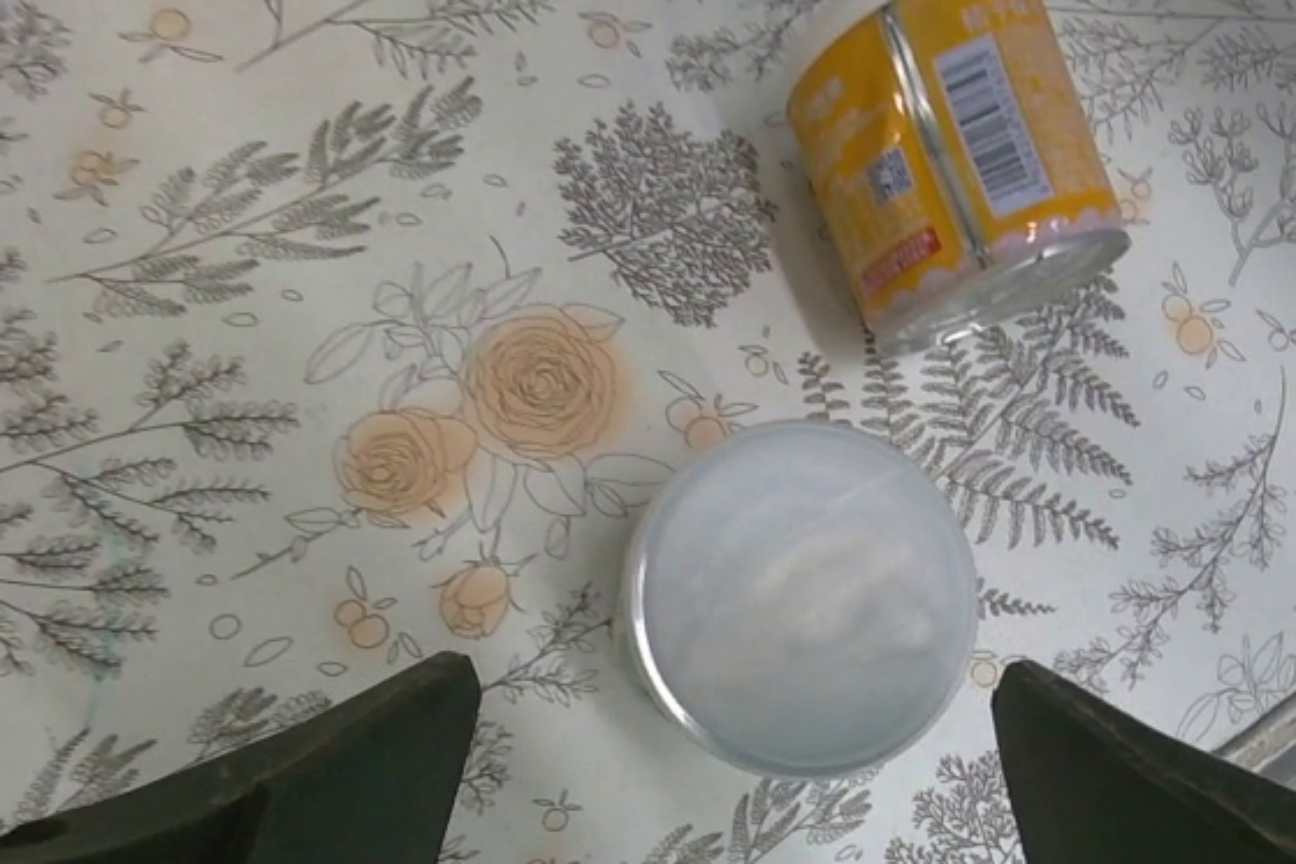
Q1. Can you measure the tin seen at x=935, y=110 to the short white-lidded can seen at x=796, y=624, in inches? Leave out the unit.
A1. 4.7

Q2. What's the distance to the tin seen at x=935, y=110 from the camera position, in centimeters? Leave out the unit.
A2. 19.7

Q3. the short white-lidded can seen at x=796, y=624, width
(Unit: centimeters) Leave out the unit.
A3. 6.7

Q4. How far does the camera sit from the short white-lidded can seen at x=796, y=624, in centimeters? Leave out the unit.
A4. 16.8

